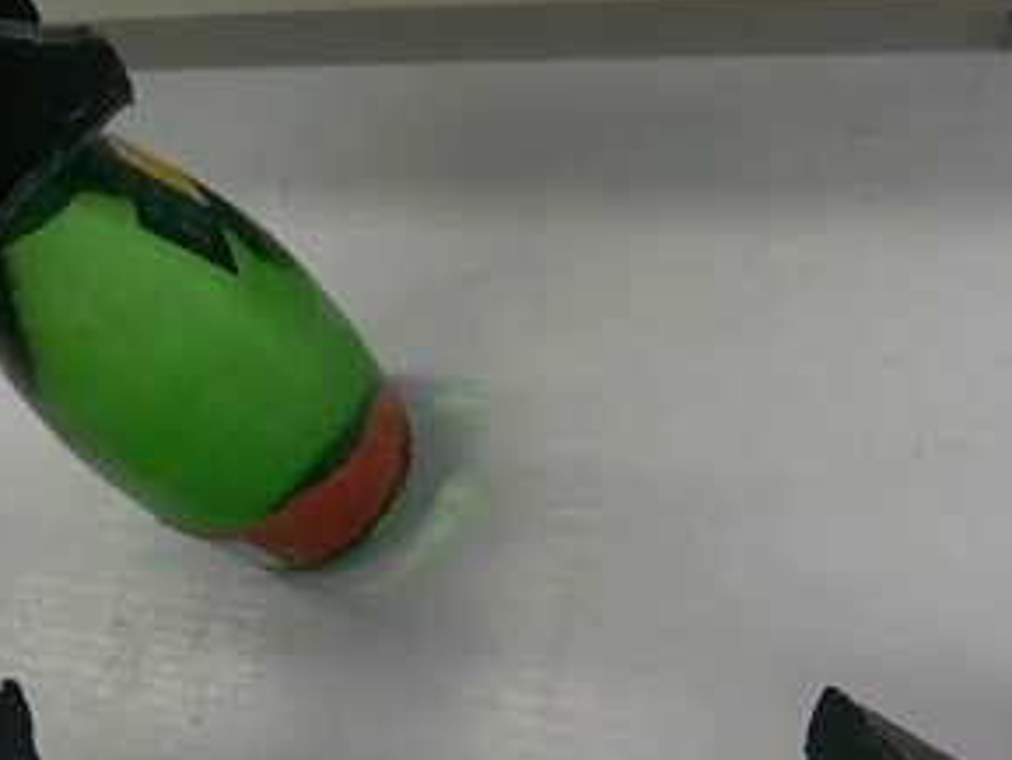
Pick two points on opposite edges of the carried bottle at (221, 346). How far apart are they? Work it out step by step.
Physical size ~ 6.3 cm
Edges: (110, 477), (297, 259)
Size in the image = sqrt((297 - 110)**2 + (477 - 259)**2) = 287 px
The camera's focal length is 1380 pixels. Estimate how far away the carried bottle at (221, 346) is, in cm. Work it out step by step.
Depth = focal length * physical size / size in the image = 1380 * 6.3 / 287 = 30.3 cm
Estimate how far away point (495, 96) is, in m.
0.40
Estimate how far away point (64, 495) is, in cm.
39.5
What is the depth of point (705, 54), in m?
0.38
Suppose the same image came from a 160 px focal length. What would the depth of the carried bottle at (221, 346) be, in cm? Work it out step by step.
Depth = focal length * physical size / size in the image = 160 * 6.3 / 287 = 3.5 cm
